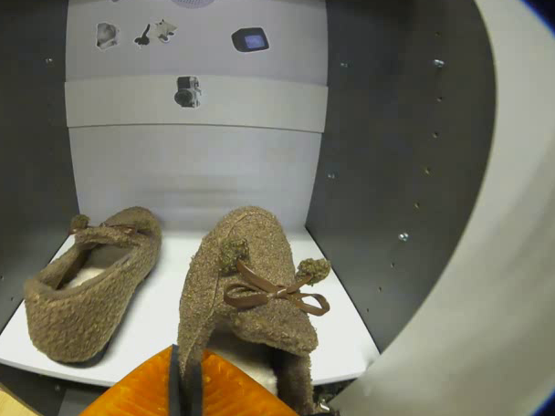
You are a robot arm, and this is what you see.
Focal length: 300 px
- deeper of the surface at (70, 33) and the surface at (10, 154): the surface at (70, 33)
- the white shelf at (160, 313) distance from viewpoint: 9 inches
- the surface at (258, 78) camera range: 14 inches
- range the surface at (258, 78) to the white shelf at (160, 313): 13 inches
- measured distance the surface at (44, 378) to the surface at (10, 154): 12 inches
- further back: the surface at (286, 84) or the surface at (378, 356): the surface at (286, 84)
